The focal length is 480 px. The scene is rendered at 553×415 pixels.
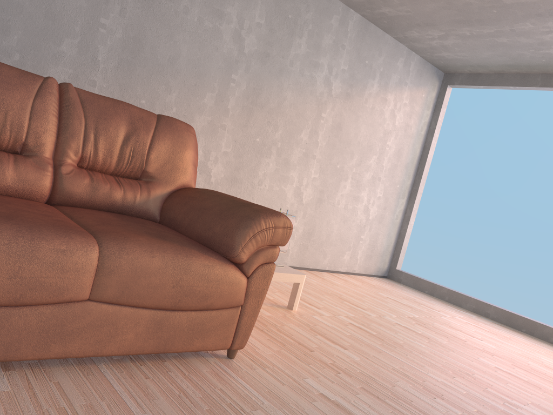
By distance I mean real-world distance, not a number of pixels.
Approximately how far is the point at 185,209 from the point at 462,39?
3.42 meters

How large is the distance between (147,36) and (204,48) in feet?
1.48

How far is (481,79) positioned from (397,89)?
96 cm

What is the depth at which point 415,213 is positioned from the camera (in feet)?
18.4

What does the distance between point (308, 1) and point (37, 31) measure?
2.19 meters

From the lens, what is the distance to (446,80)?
549 cm

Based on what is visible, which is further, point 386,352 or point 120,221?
point 386,352

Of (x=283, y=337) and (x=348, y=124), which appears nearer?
(x=283, y=337)

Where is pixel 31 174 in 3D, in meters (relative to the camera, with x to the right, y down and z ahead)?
(-0.98, -0.13, 1.91)

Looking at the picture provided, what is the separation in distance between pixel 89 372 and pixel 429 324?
2830 millimetres

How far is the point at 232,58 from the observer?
3703 millimetres

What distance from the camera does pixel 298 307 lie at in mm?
3199

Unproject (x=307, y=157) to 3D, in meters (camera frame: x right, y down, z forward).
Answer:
(0.29, -0.46, 4.43)

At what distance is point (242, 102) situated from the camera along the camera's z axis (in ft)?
12.6

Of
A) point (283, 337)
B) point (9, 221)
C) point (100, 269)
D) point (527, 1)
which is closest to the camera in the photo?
point (9, 221)

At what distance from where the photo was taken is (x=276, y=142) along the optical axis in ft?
13.6

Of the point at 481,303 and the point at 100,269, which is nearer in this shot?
the point at 100,269

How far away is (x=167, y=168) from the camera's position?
2.40m

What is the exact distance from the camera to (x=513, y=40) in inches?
163

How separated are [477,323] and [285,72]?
2813mm

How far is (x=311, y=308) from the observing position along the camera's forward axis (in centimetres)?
325

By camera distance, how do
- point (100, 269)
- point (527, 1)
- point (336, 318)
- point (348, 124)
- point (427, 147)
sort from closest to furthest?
point (100, 269), point (336, 318), point (527, 1), point (348, 124), point (427, 147)

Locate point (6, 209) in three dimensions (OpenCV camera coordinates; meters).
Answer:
(-0.89, 0.01, 1.57)
